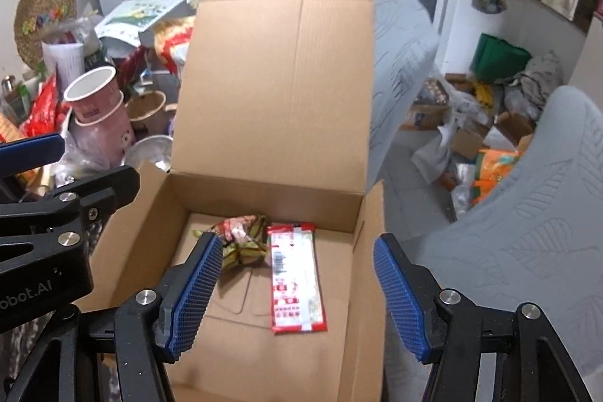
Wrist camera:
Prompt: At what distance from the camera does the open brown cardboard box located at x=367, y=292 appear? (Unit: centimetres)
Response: 22.7

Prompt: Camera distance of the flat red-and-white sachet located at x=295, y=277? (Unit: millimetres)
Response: 316

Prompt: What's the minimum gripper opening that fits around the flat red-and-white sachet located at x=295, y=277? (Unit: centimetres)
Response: 5.3

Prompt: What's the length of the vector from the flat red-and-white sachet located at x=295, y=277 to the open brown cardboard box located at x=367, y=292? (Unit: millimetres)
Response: 110

